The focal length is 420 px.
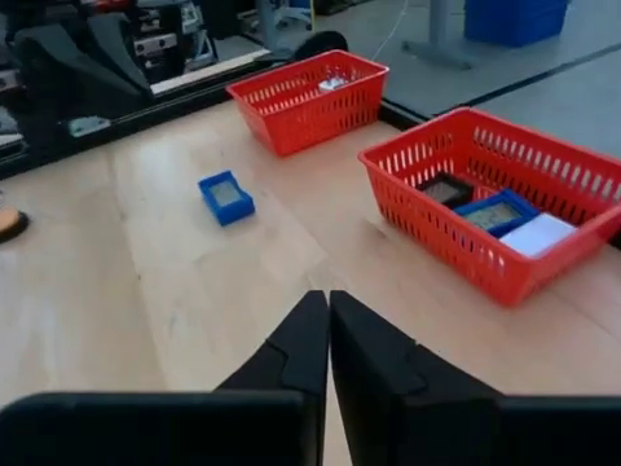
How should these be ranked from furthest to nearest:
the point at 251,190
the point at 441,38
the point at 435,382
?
the point at 441,38, the point at 251,190, the point at 435,382

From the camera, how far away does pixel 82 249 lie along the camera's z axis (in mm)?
373

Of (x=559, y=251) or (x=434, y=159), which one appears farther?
(x=434, y=159)

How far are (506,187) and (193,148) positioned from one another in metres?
0.343

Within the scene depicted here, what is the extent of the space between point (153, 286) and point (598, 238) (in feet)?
1.007

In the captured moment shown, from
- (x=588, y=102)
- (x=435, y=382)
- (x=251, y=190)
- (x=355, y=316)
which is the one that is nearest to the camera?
(x=435, y=382)

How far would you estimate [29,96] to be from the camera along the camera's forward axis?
0.260 meters

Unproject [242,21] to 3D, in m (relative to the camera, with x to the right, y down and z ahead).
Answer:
(-0.555, -1.712, 3.363)

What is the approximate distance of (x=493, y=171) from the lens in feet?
1.137

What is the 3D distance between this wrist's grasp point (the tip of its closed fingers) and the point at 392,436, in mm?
50

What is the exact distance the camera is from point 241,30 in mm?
3352

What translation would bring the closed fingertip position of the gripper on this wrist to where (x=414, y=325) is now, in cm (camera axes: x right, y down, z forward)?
(6.0, 3.9, 15.6)

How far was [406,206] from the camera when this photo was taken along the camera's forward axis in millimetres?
301

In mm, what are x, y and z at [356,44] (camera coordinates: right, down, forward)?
(325, -1357, 3048)

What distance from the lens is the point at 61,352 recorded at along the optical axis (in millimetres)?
284

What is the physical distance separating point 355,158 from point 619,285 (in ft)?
0.789

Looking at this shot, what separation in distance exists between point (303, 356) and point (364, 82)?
16.10 inches

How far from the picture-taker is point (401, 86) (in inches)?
98.09

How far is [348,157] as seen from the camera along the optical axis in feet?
1.416

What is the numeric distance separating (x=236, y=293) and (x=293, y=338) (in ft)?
0.780

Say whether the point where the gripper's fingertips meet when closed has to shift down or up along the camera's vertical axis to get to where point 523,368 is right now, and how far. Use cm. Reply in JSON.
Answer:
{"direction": "down", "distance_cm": 5.5}

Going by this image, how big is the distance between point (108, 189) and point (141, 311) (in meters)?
0.207

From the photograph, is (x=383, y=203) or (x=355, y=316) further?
(x=383, y=203)

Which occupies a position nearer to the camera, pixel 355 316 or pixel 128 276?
pixel 355 316

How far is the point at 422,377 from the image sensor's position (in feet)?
0.206

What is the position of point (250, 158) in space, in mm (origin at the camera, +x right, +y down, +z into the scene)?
(-67, -82, 459)

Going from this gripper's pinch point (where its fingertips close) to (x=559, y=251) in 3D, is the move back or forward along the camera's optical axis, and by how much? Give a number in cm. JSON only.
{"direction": "forward", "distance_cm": 12.4}
